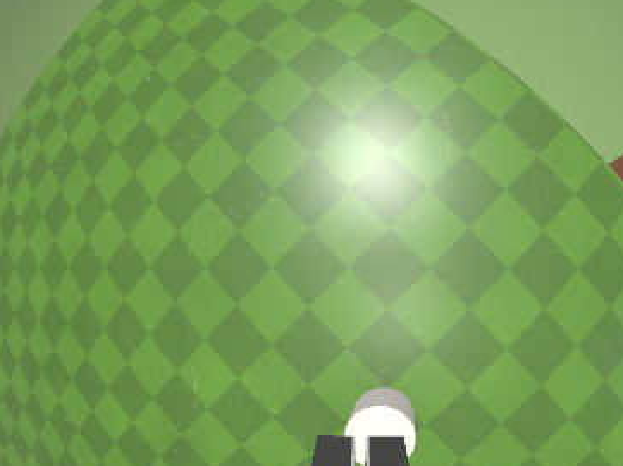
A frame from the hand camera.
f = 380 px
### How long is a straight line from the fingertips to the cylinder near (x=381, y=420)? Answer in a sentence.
I'd put it at 5.6 cm.

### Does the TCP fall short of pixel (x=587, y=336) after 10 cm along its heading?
No

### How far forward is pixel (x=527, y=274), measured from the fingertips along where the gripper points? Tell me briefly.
Approx. 9.7 cm.

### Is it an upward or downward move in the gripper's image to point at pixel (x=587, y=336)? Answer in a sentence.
Go up to aim at pixel (x=587, y=336).

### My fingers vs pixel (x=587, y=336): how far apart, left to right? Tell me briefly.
Probably 15.2 cm to the right.

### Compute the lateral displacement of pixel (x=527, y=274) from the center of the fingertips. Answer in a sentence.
It comes to 10.7 cm to the right.

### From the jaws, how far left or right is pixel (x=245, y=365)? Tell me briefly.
Looks like 7.9 cm to the left.

